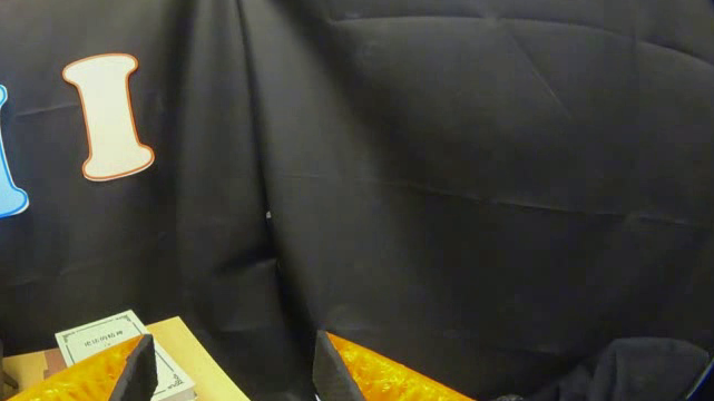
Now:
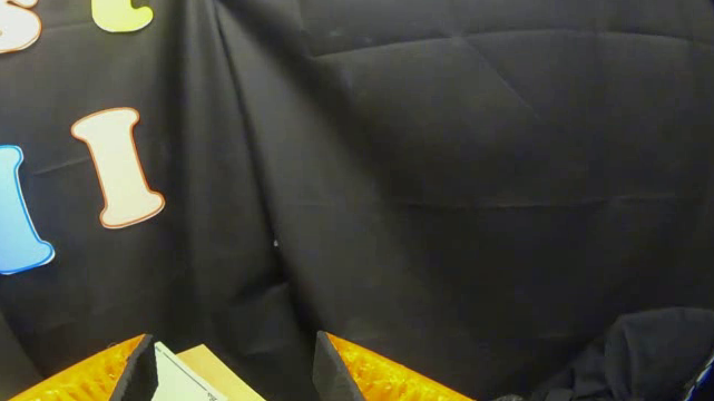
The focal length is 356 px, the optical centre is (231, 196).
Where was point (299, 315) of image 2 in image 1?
[283, 295]
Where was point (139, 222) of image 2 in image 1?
[124, 176]
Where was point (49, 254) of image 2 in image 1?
[23, 203]
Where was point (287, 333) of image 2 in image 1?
[270, 313]
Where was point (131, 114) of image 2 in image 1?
[130, 61]
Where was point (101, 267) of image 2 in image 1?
[78, 222]
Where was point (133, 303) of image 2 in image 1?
[107, 264]
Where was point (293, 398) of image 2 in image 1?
[263, 382]
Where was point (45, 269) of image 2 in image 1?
[16, 219]
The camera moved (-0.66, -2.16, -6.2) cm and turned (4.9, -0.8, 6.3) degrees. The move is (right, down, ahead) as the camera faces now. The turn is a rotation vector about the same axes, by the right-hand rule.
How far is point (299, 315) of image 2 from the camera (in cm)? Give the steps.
Same point in image 1: (283, 295)
Lens distortion: too large to triangulate
Depth ≈ 89.4 cm
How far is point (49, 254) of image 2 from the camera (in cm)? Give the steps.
Same point in image 1: (23, 203)
Lens distortion: too large to triangulate
Depth ≈ 68.6 cm
